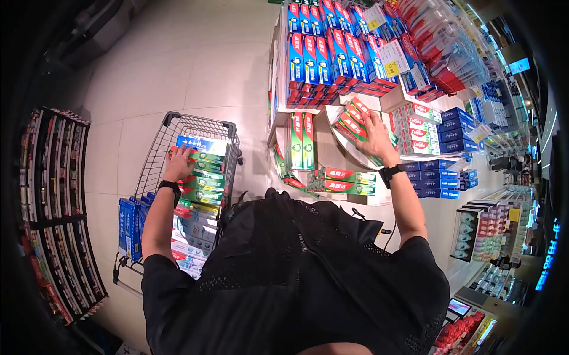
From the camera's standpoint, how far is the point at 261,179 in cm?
150.8

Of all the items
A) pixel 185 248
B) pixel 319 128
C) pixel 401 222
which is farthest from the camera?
pixel 319 128

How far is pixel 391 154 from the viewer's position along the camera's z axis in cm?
46.6

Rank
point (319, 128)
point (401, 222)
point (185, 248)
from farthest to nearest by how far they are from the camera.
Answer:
point (319, 128), point (185, 248), point (401, 222)

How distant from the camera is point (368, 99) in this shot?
658 mm

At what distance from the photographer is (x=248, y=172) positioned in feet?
4.877

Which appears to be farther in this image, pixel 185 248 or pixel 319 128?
pixel 319 128

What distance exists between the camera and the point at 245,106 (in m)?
1.510

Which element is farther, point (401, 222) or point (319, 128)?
point (319, 128)

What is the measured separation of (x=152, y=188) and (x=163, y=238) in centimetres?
53.3

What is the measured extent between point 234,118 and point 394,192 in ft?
4.637

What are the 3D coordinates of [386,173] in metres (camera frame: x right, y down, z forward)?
(0.296, -0.009, 0.483)

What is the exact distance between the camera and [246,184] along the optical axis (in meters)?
1.483

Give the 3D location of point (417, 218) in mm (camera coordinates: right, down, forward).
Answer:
(331, 108, 365)

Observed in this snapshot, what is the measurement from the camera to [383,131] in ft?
1.722

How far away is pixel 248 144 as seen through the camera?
59.07 inches

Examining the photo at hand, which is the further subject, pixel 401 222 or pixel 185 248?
pixel 185 248

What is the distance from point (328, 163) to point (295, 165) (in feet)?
1.046

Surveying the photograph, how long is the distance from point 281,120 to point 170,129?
1.855 ft

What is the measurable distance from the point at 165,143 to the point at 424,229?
3.452 ft

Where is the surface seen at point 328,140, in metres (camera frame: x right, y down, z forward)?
(0.231, -0.193, 0.963)

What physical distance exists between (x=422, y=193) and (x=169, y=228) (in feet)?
3.372

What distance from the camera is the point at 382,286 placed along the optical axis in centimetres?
17.3
